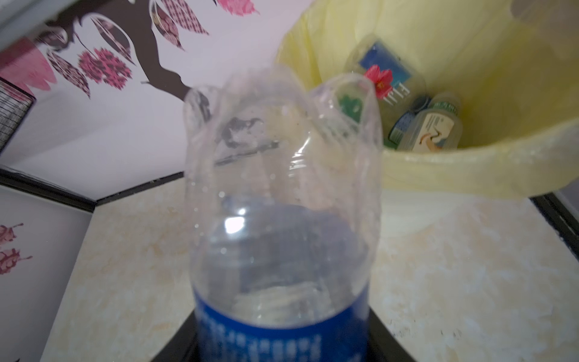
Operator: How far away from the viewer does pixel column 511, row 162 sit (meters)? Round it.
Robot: 0.11
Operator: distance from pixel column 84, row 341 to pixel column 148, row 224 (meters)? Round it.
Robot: 0.28
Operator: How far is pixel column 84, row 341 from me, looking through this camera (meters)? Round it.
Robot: 0.49
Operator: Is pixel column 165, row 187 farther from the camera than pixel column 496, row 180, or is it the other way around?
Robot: pixel column 165, row 187
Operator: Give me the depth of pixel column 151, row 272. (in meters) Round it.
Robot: 0.51
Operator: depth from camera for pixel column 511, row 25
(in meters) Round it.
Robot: 0.22
